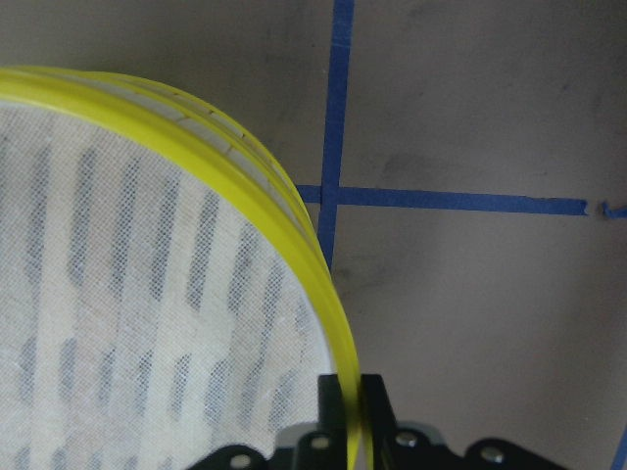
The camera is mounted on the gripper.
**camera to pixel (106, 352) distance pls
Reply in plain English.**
Close to 177 millimeters.

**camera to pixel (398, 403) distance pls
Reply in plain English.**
Close to 302 millimeters.

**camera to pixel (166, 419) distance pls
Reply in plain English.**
Close to 187 millimeters.

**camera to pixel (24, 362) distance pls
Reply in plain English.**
Close to 177 millimeters.

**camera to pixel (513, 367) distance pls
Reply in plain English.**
Close to 302 millimeters.

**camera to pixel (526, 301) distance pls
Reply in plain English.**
Close to 286 millimeters.

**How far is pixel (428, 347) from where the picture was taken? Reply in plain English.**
It's roughly 290 millimeters from the lens.

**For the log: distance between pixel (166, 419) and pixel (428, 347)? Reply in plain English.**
That's roughly 169 millimeters.

